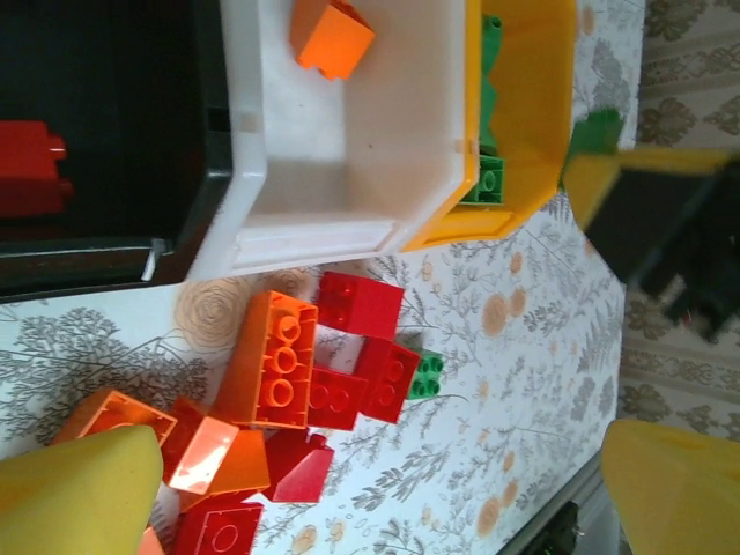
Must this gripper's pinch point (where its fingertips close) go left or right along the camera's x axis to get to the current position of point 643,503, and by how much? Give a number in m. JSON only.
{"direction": "right", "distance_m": 0.047}

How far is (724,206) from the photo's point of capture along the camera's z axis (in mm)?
180

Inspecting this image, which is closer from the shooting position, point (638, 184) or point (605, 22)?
point (638, 184)

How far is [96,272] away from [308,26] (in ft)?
0.497

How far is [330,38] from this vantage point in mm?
222

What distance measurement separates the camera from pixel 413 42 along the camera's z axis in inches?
8.68

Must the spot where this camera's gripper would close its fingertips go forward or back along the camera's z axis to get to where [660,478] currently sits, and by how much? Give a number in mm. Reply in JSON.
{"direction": "back", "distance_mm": 17}

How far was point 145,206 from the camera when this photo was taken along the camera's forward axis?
17.4cm

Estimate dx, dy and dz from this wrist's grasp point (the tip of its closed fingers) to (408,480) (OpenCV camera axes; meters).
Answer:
(0.025, 0.121, 0.251)

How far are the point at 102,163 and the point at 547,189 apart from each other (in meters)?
0.261

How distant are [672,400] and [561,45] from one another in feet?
1.973

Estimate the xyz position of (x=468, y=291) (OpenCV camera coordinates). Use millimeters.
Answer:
(79, 11, 373)

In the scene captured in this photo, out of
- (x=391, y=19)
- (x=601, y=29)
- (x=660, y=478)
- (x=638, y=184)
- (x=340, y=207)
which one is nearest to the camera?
(x=660, y=478)

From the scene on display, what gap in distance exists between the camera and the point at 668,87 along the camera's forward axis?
61.6 centimetres

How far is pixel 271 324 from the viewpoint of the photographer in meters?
0.227

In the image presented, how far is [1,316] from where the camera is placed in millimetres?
165

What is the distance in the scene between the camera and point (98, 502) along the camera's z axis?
74 millimetres

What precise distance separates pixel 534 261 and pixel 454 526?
0.258 m

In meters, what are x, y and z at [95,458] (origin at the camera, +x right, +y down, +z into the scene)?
(-0.047, 0.030, 0.075)

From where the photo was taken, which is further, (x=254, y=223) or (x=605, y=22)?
(x=605, y=22)

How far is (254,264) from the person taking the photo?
0.196 m

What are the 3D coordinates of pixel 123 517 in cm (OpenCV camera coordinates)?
(-4.6, 4.3, 8.1)

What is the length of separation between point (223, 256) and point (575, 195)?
0.548 ft

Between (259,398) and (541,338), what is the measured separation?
0.349 m

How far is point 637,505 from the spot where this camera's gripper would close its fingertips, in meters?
0.049

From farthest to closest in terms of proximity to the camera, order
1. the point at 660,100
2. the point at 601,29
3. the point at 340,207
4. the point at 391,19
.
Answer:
1. the point at 660,100
2. the point at 601,29
3. the point at 340,207
4. the point at 391,19

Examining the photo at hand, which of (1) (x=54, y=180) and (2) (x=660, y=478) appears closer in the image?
(2) (x=660, y=478)
